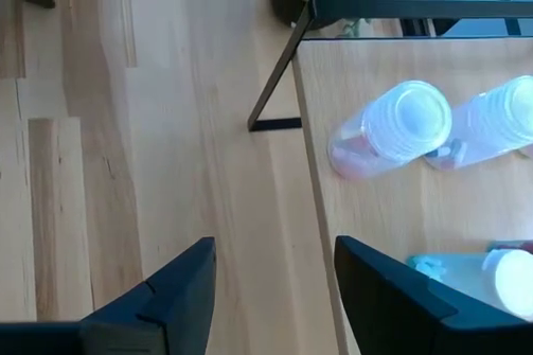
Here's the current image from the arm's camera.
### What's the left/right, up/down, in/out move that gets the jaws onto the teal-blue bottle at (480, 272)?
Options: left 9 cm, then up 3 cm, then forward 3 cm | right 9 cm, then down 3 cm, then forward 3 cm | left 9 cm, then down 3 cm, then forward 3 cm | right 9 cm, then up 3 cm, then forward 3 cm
right 9 cm, then down 3 cm, then forward 3 cm

